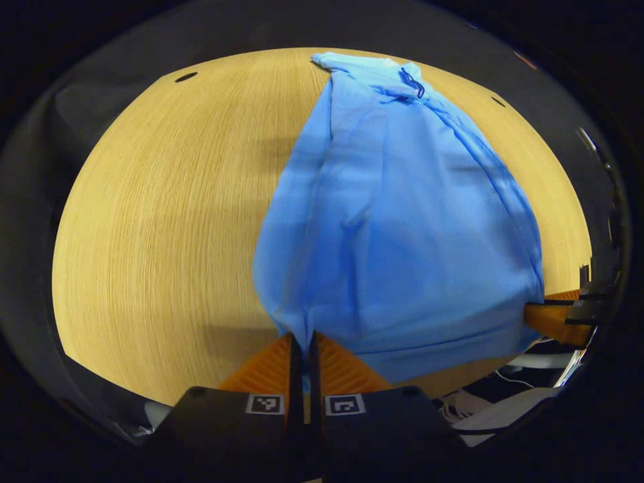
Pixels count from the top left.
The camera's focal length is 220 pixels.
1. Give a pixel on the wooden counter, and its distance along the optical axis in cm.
(x=157, y=221), 15 cm
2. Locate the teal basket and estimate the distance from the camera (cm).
No teal basket in view, so I can't say.
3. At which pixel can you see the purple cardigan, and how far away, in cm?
I can't answer that: there isn't a purple cardigan in the photo.
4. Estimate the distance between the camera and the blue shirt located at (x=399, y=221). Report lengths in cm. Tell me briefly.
17 cm from the camera.
